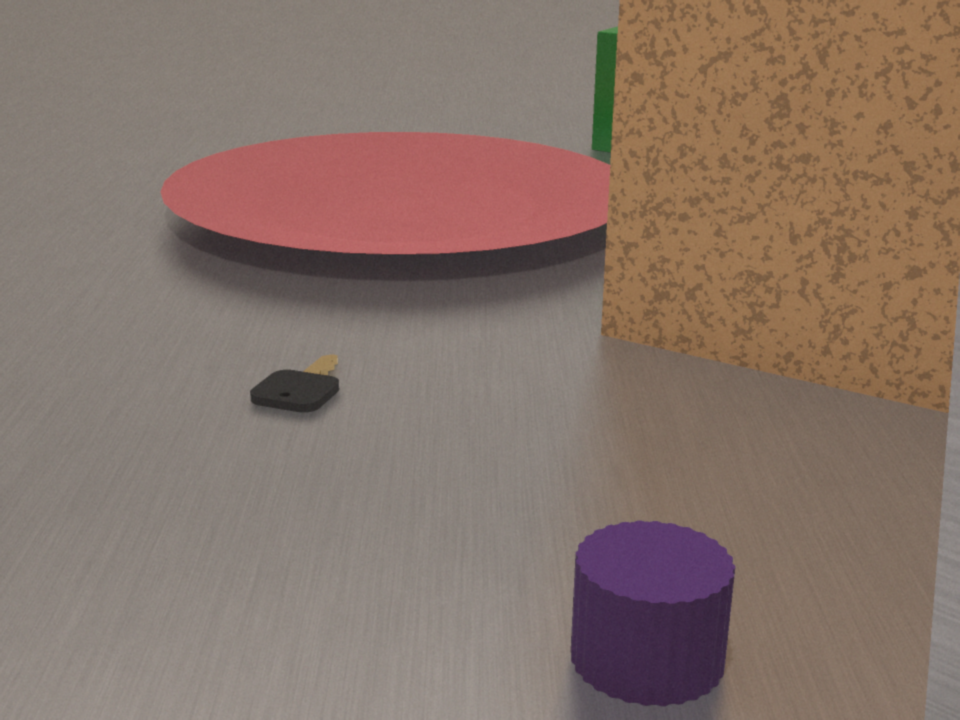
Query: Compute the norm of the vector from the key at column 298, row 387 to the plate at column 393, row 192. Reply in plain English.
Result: approx 282 millimeters
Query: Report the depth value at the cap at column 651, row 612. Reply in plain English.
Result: 310 millimeters or so.
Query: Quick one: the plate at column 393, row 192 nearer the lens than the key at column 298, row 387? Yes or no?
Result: No
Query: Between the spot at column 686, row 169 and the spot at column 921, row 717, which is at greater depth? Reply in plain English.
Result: It's the spot at column 686, row 169.
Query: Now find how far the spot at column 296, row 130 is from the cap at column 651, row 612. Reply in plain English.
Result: Close to 666 millimeters.
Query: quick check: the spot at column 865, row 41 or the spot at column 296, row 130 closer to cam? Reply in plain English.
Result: The spot at column 865, row 41, I think.
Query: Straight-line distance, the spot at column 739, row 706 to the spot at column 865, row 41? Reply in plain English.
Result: It comes to 252 millimeters.
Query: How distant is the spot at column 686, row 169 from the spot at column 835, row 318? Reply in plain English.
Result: They're about 82 millimeters apart.
